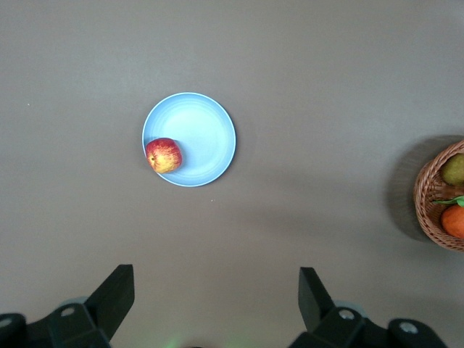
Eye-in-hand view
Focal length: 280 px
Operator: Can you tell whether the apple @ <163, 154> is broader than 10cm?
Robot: No
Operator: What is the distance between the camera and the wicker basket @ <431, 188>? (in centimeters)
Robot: ~60cm
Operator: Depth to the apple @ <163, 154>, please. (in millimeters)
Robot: ~559mm
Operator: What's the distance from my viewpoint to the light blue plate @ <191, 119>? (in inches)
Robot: ~24in
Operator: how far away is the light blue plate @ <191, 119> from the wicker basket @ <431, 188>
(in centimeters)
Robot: ~53cm
